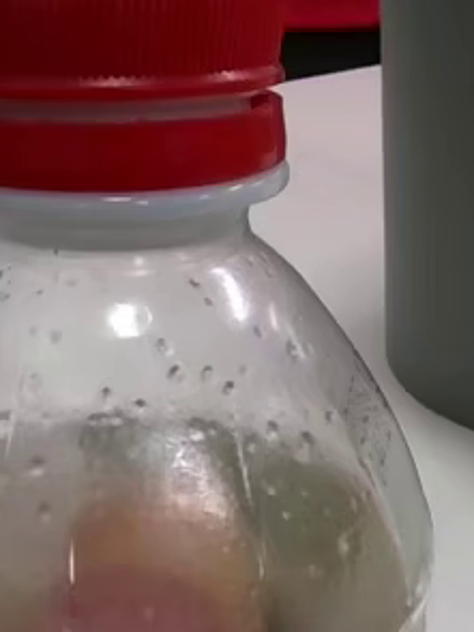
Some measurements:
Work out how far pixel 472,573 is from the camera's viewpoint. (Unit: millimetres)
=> 299
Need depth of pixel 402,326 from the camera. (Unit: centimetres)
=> 39.2
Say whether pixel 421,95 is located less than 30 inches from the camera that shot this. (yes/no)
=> Yes.
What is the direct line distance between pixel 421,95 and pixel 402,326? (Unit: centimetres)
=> 10.8
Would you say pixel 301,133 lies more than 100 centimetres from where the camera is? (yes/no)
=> No.
